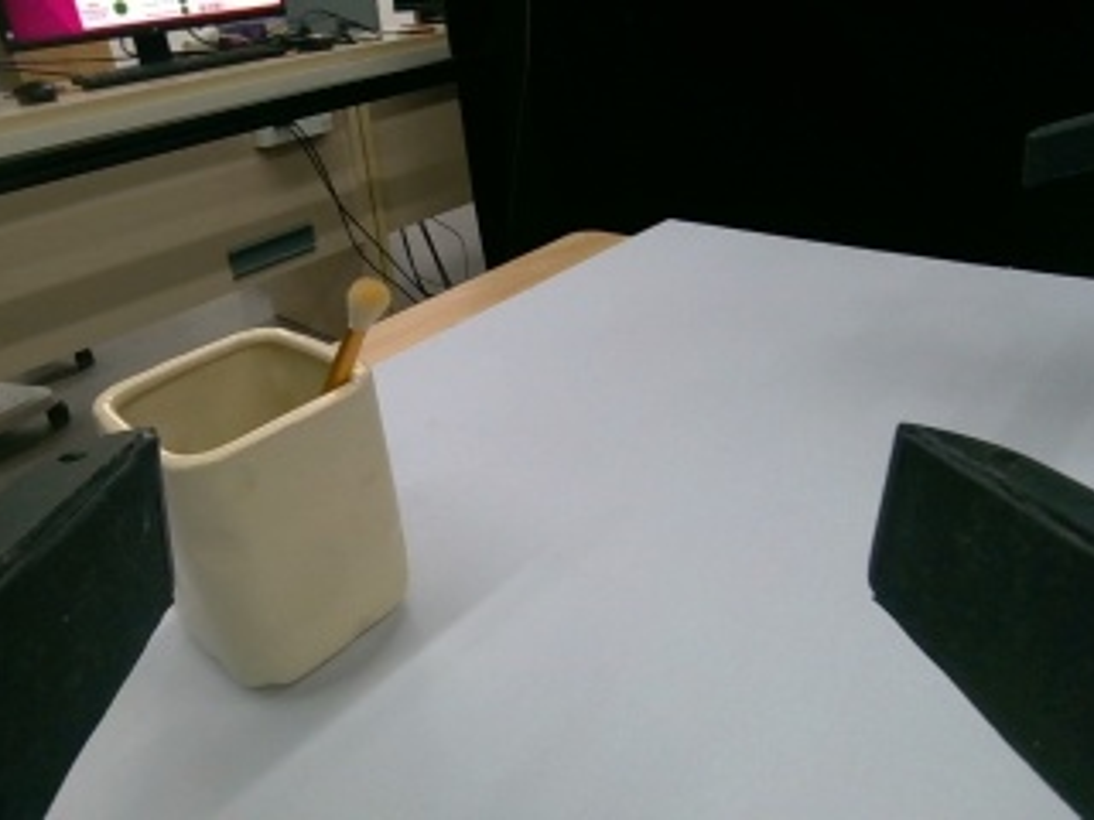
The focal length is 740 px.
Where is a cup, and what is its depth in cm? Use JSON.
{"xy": [278, 514], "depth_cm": 24.2}
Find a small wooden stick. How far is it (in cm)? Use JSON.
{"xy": [353, 322], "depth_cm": 23.5}
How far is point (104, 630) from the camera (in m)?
0.076
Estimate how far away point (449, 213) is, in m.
2.069
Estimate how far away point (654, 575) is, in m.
0.306
